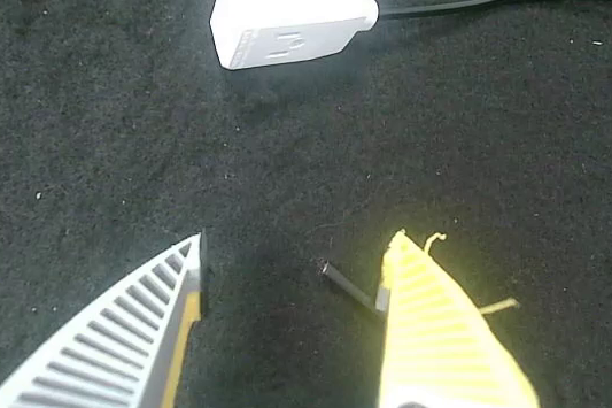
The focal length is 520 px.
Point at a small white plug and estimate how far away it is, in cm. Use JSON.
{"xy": [276, 16], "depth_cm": 17.0}
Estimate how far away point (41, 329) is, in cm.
15.9
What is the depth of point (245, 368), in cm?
16.5
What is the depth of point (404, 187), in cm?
19.4
